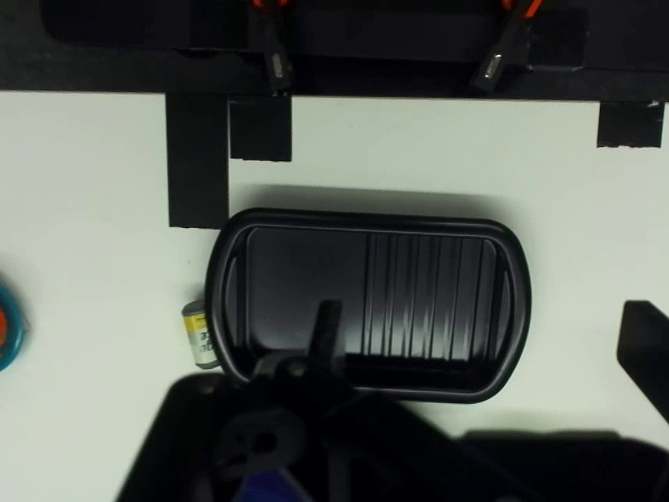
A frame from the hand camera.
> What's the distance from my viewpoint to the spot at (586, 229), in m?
0.401 m
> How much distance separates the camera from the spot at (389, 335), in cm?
44.3 cm
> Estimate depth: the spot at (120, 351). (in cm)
47.3 cm
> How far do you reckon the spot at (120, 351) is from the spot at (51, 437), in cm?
11.2 cm
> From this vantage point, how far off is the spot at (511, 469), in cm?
7.9 cm
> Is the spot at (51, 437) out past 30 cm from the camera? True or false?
True
